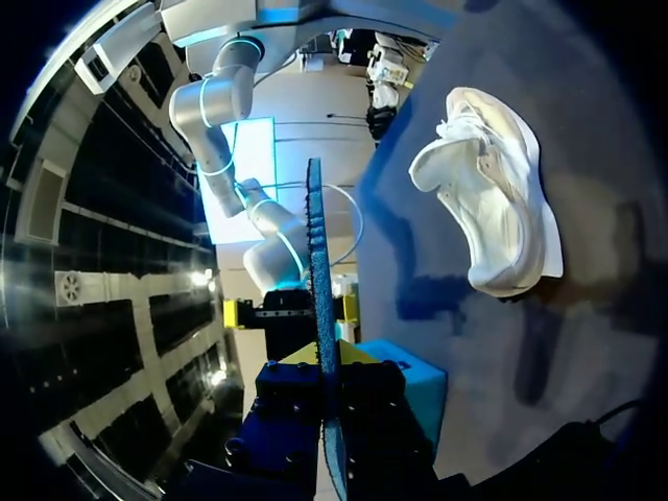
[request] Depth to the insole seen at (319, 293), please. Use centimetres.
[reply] Roughly 9.0 centimetres.
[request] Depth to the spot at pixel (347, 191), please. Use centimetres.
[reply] Roughly 227.4 centimetres.
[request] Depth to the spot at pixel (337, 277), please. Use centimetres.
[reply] Roughly 199.7 centimetres.
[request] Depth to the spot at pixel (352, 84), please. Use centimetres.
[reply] Roughly 218.3 centimetres.
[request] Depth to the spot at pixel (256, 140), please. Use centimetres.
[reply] Roughly 142.5 centimetres.
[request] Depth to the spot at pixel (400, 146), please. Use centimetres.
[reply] Roughly 51.6 centimetres.
